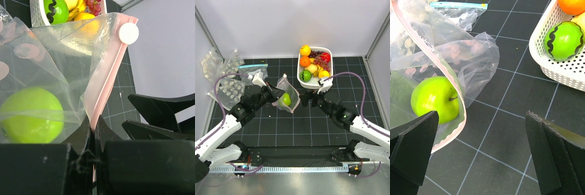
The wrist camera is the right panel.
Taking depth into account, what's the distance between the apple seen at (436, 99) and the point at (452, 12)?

47.4 cm

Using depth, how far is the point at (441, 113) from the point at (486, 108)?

17.6 cm

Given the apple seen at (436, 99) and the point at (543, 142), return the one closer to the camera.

the point at (543, 142)

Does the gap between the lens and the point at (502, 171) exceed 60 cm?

no

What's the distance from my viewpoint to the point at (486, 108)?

39.8 cm

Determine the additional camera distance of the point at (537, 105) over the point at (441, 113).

13.1 cm

